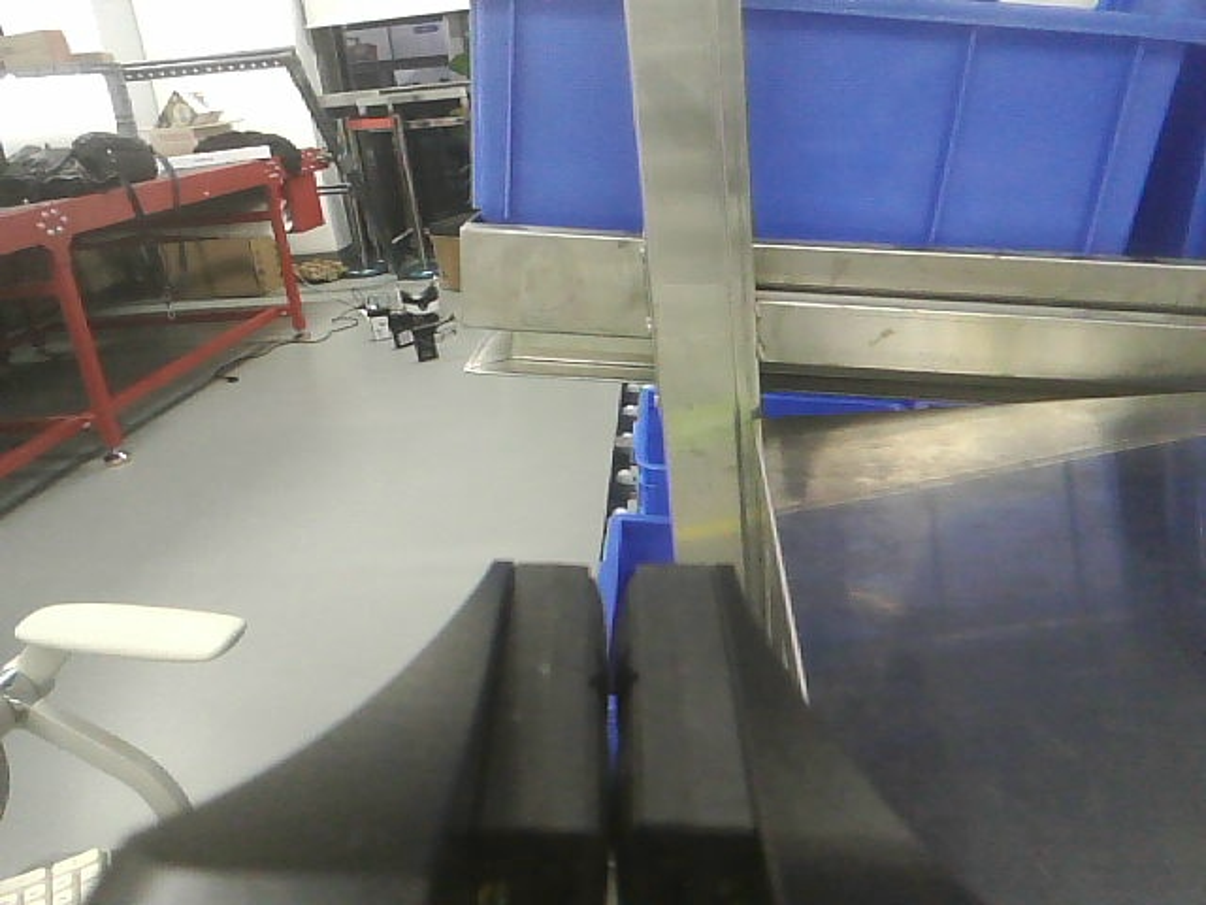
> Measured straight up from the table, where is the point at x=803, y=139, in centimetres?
16.0 centimeters
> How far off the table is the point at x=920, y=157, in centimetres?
14.1 centimeters
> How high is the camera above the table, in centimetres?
21.4 centimeters
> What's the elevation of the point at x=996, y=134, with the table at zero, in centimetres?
15.1 centimeters
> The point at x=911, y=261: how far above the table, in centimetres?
7.9 centimeters
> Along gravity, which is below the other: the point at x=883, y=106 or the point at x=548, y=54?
the point at x=883, y=106
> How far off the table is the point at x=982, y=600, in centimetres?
0.0 centimeters
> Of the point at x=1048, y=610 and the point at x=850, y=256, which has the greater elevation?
the point at x=850, y=256
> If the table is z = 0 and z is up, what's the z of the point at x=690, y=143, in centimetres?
17.1 centimeters
